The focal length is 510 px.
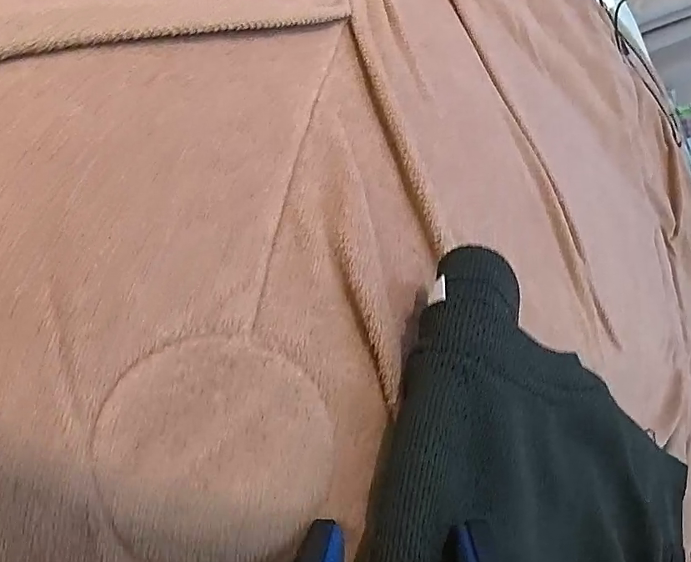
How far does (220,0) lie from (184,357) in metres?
0.113

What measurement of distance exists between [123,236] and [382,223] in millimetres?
80

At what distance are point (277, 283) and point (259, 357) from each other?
0.064 ft

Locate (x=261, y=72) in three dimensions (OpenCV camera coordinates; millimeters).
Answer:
(-26, -64, 145)

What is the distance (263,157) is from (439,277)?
0.203 feet

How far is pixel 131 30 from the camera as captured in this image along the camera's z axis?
11.4cm

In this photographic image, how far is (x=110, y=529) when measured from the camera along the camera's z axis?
0.077 metres

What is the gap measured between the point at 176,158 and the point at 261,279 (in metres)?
0.037

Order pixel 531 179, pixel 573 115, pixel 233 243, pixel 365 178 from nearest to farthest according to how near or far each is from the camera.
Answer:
pixel 233 243 < pixel 365 178 < pixel 531 179 < pixel 573 115

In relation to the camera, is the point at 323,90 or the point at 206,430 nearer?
the point at 206,430

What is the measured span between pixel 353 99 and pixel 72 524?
15.1 cm

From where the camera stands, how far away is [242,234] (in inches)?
4.77

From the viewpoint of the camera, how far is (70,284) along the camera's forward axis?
8.9 centimetres

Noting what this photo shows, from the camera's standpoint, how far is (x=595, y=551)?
148 mm

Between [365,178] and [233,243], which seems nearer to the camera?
[233,243]

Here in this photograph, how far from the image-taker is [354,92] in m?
0.172

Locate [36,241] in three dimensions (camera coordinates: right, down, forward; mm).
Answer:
(-60, -11, 86)

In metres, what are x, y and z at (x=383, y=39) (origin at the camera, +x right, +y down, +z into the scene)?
(0.013, -0.103, 0.199)

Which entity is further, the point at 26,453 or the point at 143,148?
the point at 143,148

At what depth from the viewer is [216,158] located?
12.3 cm

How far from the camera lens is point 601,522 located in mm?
153

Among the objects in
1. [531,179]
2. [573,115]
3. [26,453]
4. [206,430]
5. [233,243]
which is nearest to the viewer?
[26,453]

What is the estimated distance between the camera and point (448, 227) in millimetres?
176
